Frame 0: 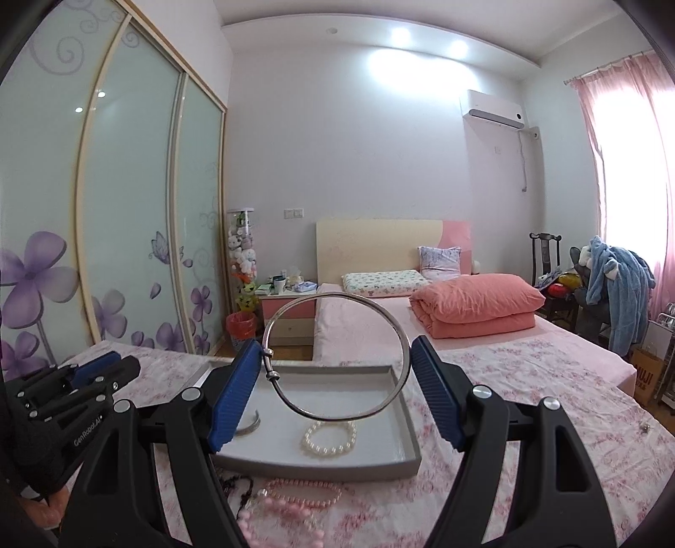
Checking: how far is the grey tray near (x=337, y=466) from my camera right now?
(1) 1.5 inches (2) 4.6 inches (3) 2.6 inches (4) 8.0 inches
(4)
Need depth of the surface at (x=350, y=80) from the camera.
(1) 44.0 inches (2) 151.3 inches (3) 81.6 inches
(3)
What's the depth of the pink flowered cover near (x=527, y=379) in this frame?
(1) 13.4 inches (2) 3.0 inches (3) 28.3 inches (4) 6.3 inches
(1)
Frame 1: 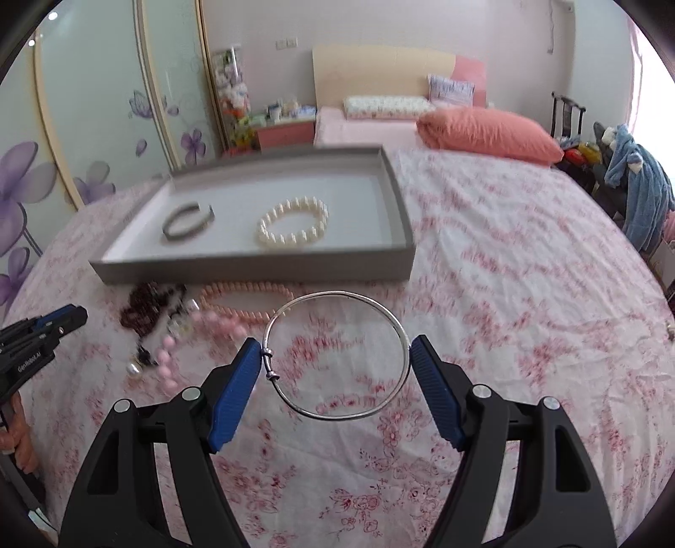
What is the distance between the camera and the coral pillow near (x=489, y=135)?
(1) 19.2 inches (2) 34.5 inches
(2)
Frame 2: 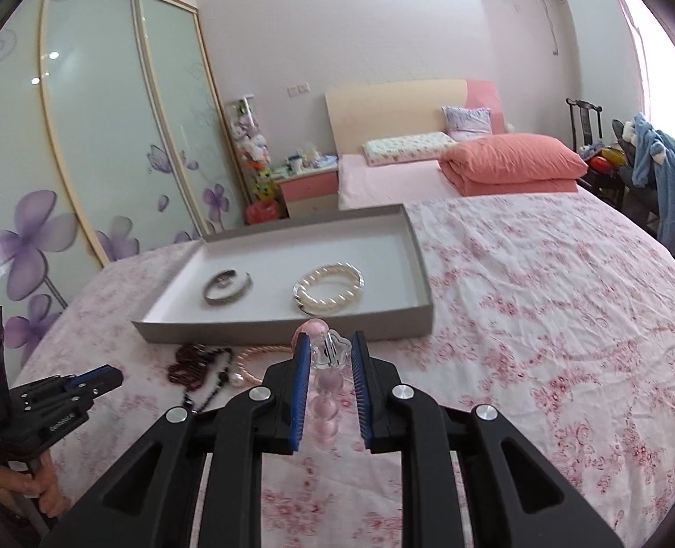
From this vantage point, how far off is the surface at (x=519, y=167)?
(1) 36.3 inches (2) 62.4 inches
(1)
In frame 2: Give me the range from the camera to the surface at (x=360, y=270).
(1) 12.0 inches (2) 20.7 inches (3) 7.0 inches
(1)
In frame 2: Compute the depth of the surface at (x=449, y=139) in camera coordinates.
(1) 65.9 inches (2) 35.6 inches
(1)
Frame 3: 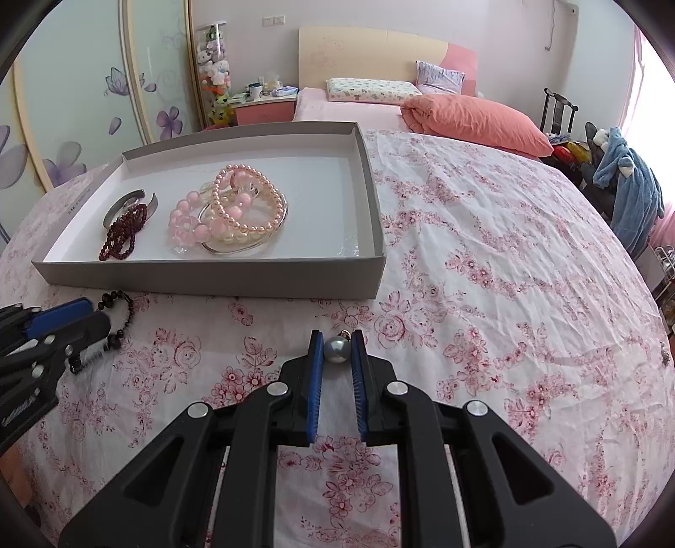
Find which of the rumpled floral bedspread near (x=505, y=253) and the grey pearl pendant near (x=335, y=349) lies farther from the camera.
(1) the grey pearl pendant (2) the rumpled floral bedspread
(2)
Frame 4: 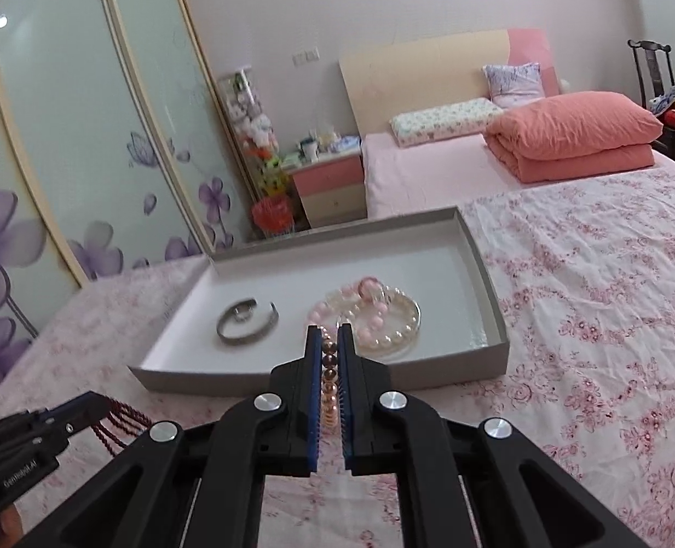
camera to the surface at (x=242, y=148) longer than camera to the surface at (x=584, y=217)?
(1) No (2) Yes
(2)
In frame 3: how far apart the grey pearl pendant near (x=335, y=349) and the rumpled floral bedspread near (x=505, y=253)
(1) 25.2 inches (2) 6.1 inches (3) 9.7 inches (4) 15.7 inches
(2)
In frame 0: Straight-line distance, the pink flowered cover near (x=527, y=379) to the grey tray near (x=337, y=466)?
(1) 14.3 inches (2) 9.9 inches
(1)
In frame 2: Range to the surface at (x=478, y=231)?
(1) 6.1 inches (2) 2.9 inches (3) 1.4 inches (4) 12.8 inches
(4)
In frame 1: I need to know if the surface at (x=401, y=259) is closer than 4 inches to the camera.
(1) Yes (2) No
(2)
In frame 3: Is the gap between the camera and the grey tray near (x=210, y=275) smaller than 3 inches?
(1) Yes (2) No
(2)
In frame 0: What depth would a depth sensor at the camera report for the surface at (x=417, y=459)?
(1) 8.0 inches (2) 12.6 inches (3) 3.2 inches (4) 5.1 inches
(1)
